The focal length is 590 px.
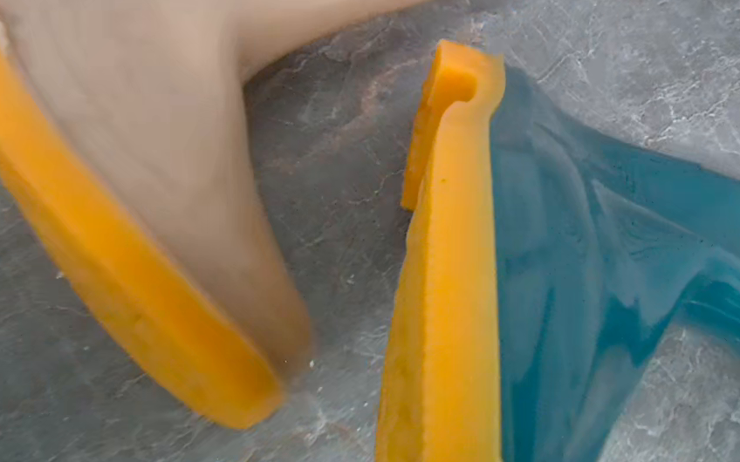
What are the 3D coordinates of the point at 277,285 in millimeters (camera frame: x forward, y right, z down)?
(186, -26, 15)

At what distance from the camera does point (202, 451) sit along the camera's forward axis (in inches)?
9.20

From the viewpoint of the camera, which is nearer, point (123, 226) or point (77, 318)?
point (123, 226)

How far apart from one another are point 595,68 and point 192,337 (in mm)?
261

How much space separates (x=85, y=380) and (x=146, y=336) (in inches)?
2.90

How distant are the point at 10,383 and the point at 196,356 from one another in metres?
0.104

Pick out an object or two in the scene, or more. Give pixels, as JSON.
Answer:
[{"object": "orange sole", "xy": [452, 310]}]

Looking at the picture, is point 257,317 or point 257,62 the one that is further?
point 257,62

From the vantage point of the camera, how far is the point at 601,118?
1.018ft

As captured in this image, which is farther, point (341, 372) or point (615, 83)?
point (615, 83)

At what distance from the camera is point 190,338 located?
0.540 feet

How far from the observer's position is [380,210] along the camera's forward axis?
0.272 metres

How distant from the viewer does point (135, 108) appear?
194 millimetres

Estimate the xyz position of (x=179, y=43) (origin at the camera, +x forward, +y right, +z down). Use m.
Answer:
(0.218, -0.064, -0.062)

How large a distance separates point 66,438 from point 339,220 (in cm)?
12.2

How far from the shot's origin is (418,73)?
0.297 meters

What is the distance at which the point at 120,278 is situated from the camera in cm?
16.3

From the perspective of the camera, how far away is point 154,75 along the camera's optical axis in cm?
20.6
